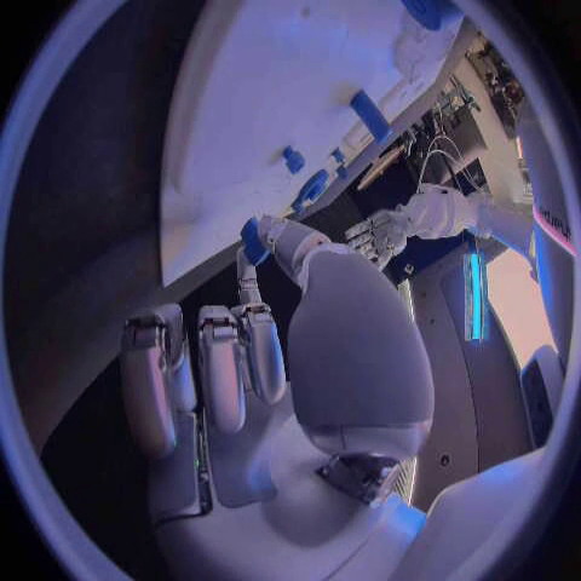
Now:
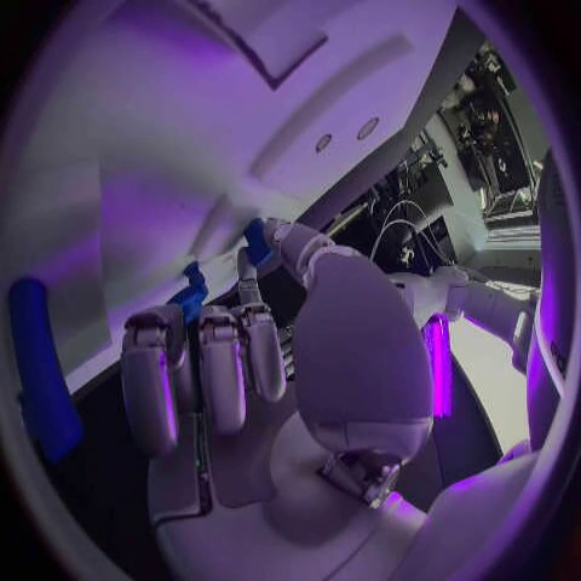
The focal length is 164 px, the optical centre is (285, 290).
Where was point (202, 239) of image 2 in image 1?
[348, 133]
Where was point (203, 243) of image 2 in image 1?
[348, 136]
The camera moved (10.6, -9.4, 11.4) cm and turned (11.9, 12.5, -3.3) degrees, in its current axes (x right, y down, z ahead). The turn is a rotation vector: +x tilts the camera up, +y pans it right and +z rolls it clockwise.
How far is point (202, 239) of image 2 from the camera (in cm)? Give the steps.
Same point in image 1: (348, 133)
Lens distortion: too large to triangulate
Estimated depth ≈ 10.1 cm
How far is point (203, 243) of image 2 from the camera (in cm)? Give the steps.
Same point in image 1: (348, 136)
Lens distortion: too large to triangulate
Estimated depth ≈ 10.3 cm
